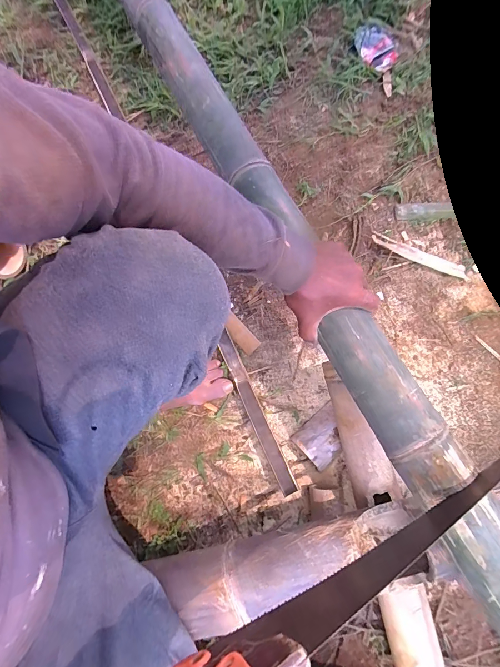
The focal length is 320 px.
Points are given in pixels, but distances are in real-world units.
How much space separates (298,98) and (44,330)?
83.8cm

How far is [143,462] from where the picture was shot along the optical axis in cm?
57.3

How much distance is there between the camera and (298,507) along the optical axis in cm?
56.8

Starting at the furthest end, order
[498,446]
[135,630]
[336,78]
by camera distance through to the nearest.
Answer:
[336,78], [498,446], [135,630]

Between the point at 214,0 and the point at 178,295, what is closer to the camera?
the point at 178,295

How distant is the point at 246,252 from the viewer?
0.324 meters

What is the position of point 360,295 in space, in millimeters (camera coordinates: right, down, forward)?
(130, -44, 382)

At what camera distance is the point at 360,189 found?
2.367 ft

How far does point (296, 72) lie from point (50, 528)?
3.308 ft

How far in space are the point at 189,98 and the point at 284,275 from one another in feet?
1.334

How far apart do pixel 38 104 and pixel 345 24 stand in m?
0.990

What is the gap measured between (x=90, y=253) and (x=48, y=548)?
0.835ft

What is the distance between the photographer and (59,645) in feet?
1.022

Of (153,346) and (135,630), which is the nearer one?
(153,346)

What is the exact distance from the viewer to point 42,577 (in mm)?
268

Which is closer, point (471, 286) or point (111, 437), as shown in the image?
point (111, 437)

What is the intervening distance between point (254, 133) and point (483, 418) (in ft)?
2.588

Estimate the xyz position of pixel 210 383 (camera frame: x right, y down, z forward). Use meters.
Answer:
(-0.072, 0.092, 0.591)

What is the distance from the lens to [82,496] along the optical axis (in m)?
0.343

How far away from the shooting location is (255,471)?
582 mm

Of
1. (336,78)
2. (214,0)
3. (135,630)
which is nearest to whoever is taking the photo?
(135,630)

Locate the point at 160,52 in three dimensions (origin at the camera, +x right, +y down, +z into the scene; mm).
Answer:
(-161, -506, 581)

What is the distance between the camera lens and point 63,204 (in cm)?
19.9
